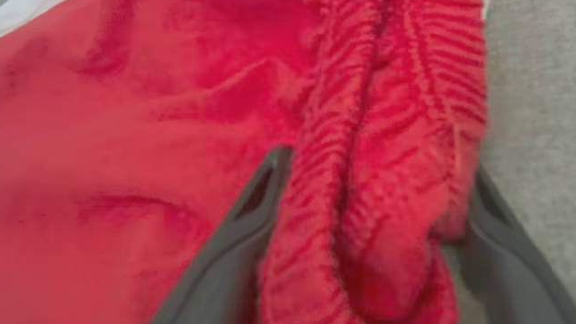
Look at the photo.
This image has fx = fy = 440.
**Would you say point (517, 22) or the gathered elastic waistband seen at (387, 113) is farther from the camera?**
point (517, 22)

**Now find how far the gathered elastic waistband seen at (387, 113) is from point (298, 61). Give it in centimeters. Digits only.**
4.0

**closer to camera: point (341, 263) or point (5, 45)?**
point (341, 263)

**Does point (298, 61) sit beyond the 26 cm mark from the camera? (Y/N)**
N

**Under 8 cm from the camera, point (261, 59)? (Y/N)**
N

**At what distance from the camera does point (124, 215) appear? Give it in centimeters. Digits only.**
12.2

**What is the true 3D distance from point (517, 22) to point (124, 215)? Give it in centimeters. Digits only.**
11.4

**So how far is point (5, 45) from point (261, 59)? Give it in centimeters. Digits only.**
11.9

